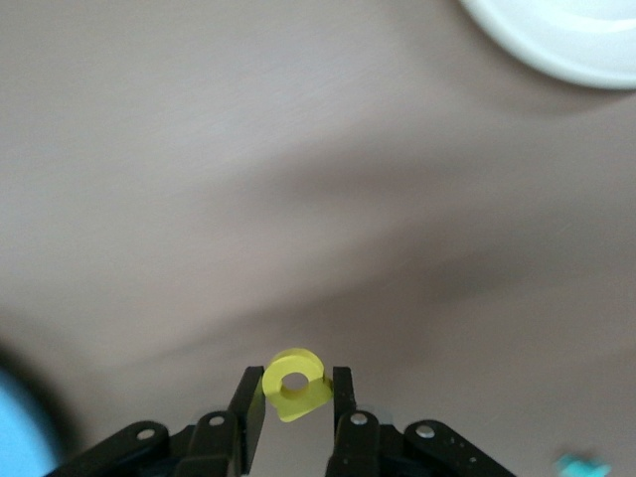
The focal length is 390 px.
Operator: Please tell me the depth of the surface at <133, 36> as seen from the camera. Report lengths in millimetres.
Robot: Approx. 190 mm.
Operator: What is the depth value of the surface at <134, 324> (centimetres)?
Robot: Approx. 23.2 cm.
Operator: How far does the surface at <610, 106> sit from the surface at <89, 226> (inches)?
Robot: Approx. 11.3 in.
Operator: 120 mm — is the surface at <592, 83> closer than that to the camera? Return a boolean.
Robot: False
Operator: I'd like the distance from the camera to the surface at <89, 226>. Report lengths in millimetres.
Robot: Approx. 216 mm.
